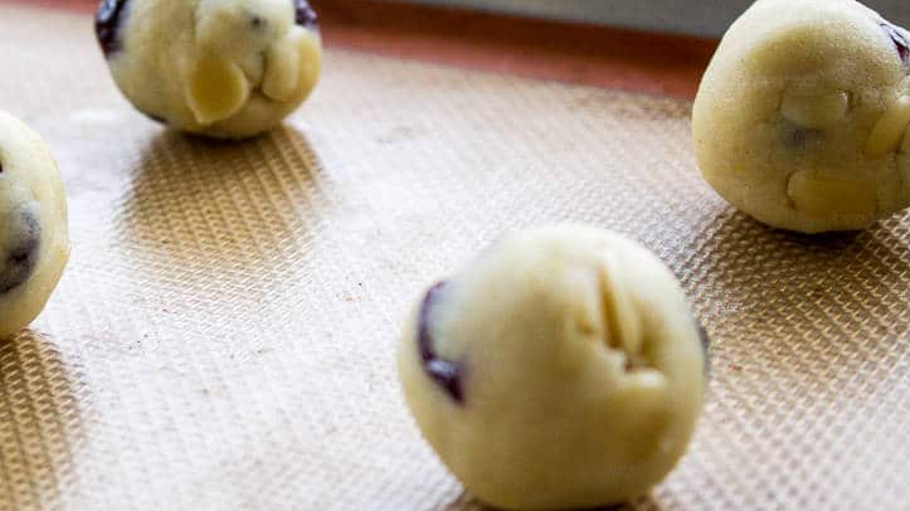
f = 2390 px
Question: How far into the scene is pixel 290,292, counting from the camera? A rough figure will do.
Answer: 34 cm

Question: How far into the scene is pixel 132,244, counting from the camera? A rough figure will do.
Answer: 35 cm

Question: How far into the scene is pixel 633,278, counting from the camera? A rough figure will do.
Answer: 28 cm

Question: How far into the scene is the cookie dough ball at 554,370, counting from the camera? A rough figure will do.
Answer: 28 cm

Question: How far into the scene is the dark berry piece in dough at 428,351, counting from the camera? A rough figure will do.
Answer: 29 cm

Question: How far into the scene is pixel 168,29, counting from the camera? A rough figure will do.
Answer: 37 cm

